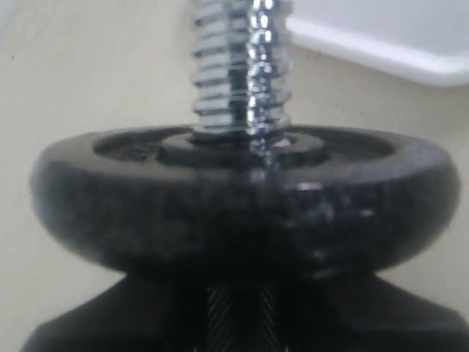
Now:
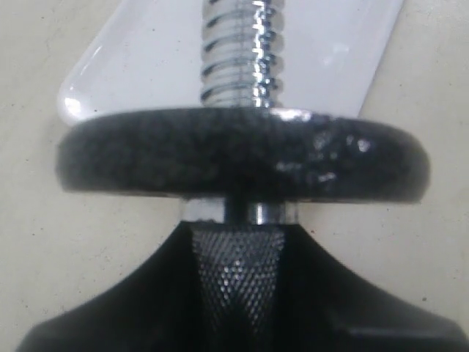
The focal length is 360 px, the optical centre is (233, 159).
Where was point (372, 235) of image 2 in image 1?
out of view
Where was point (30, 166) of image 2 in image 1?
[169, 63]
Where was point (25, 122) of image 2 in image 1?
[160, 20]
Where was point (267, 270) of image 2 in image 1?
moved
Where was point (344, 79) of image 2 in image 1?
out of view
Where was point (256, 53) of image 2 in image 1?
moved
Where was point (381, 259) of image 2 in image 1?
out of view
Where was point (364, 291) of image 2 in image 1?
on the gripper
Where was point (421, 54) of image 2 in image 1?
out of view
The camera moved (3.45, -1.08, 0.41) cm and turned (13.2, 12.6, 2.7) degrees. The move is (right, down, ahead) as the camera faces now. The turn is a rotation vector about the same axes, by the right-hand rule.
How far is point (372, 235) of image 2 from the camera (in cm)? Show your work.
Same point in image 1: out of view, so can't triangulate
Depth by eye ≈ 17.4 cm
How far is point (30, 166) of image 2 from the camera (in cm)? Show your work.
Same point in image 1: (169, 63)
Lens distortion: small
With the camera's turn undone = (169, 63) rotated by (-13.2, -12.6, -2.7) degrees = (83, 150)
Shift in x = 83 - 30 = 53 px
Pixels from centre = 83 - 233 = -150 px
Depth = (focal length * move right - pixels from centre * move ahead) / shift = (360 * 3.45 - (-150) * 0.41) / 53 = (1242 - (-61.5)) / 53 = 1303.5 / 53 = 24.6 cm
